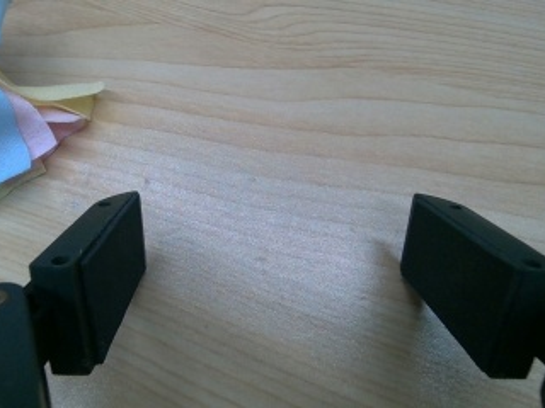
I'd like the distance from the camera to the point at (79,192). I need it in inches. Leave out the unit. 4.3
How far from the camera would you say the point at (184,230) is? I need it in inches. Leave out the unit. 4.2
Which has the larger depth value, the point at (77,349) or the point at (407,296)? point at (407,296)
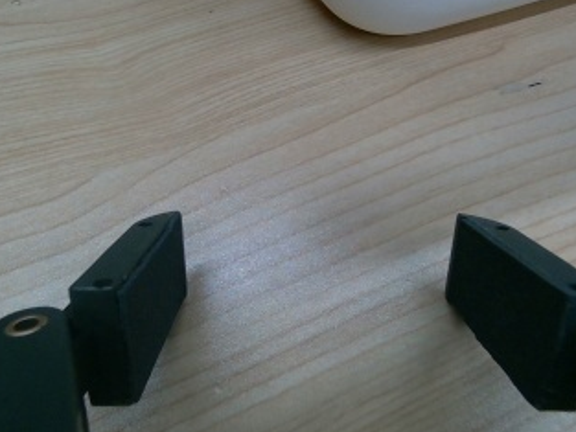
I'd like the distance from the camera to the point at (10,162). I need it in inches. Leave out the unit. 4.9
How far from the camera would you say the point at (98,234) is? I need it in inches. Leave out the unit. 4.5
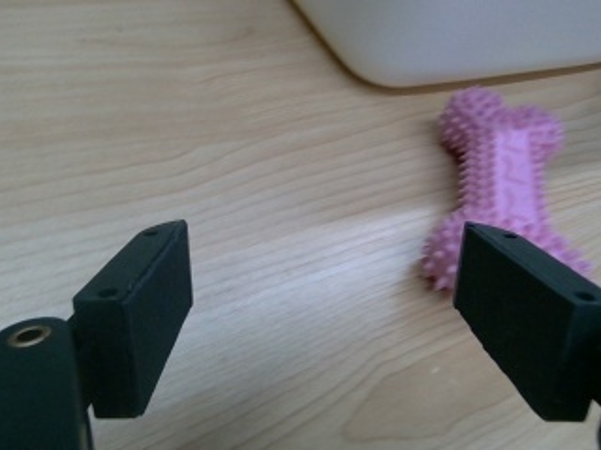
I'd like the distance from the camera to the point at (49,19). I need it in inches. Leave out the unit. 8.6
How far from the camera would you say the point at (339,287) is? I need it in inches. Leave out the unit. 6.2
